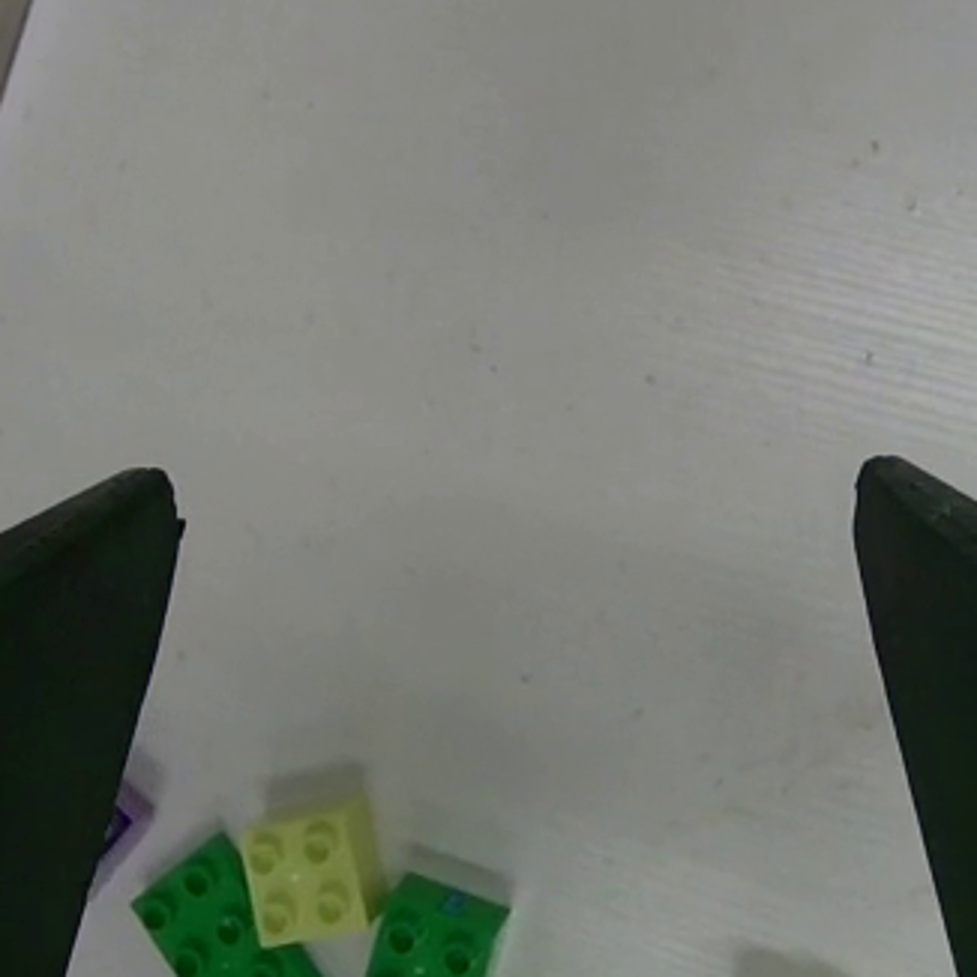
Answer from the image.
range to the small green brick at (433, 957) from gripper tips: 218 mm
